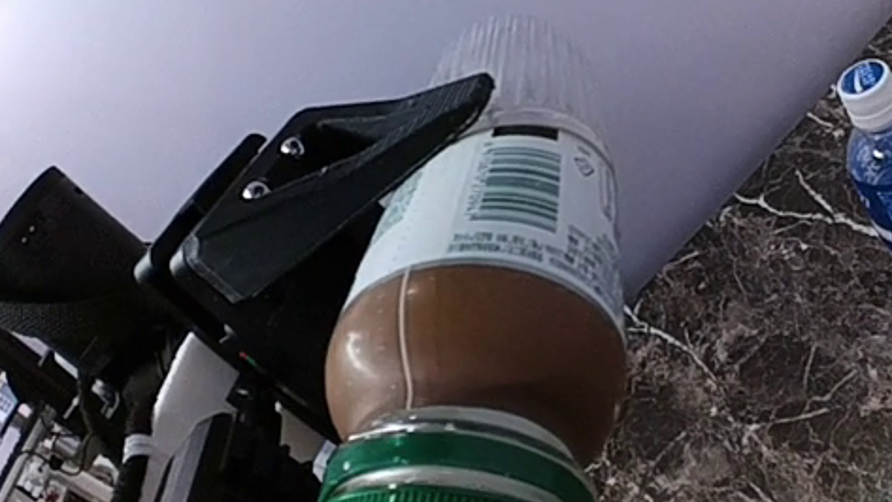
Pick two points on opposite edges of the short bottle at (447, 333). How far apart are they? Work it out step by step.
True span ~ 4.6 cm
Endpoints: (340, 319), (624, 357)
Apparent span = sqrt((624 - 340)**2 + (357 - 319)**2) = 287 px
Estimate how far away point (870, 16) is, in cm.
67.9
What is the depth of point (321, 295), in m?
0.161
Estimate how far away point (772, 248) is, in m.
0.554
